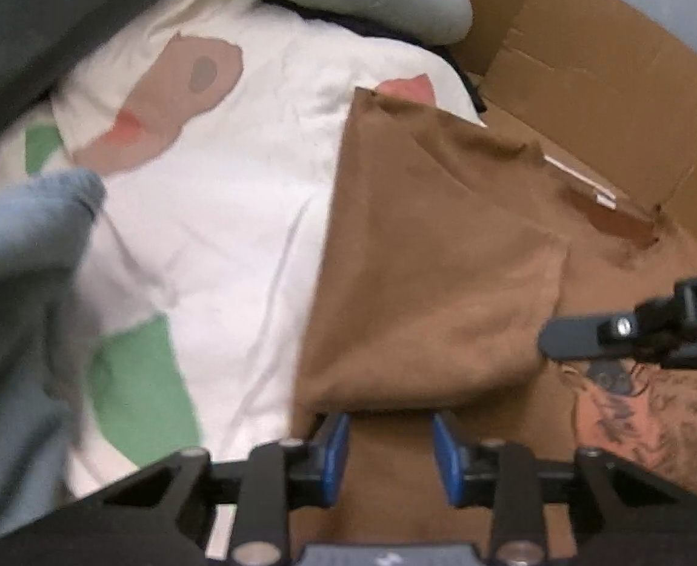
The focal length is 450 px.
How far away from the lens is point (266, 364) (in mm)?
199

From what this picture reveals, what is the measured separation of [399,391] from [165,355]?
0.110 m

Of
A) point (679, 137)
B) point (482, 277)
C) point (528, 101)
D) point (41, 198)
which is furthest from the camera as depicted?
point (528, 101)

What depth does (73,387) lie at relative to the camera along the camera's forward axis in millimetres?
163

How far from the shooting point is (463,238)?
0.281m

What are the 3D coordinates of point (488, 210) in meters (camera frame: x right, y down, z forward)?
(0.100, -0.054, 0.308)

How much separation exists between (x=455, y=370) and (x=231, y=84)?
0.800 ft

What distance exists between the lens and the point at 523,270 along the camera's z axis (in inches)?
11.15

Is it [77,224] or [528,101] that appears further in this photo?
[528,101]

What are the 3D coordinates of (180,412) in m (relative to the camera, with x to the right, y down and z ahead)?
(-0.072, 0.053, 0.173)

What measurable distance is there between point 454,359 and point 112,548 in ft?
0.644

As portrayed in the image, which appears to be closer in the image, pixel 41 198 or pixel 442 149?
pixel 41 198

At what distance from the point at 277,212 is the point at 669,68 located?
0.492 m

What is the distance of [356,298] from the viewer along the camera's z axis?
0.745 feet

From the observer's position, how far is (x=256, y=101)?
0.289 m

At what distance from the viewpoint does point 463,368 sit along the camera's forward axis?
223mm

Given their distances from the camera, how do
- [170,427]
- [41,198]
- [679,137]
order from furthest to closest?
[679,137], [170,427], [41,198]

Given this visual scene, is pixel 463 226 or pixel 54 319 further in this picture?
pixel 463 226

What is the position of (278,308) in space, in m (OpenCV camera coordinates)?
(-0.035, 0.012, 0.218)

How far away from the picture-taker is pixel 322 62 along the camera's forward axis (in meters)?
0.308

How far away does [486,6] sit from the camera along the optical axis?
467 millimetres

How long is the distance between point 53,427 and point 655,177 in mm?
638

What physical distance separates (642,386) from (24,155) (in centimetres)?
46.7
